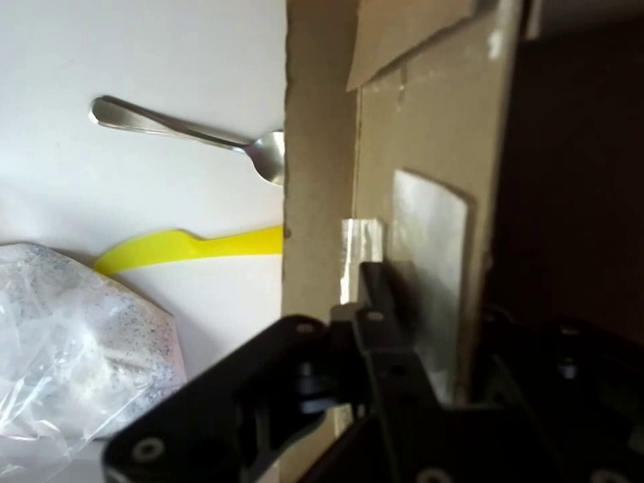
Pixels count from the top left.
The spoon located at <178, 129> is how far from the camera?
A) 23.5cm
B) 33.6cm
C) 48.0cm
B
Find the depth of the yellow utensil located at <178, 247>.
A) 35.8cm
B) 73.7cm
A
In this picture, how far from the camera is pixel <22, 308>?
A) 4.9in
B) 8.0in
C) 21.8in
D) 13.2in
D
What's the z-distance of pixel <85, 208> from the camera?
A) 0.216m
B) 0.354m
B
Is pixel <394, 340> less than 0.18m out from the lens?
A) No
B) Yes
B
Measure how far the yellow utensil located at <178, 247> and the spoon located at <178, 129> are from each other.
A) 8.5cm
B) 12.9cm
A
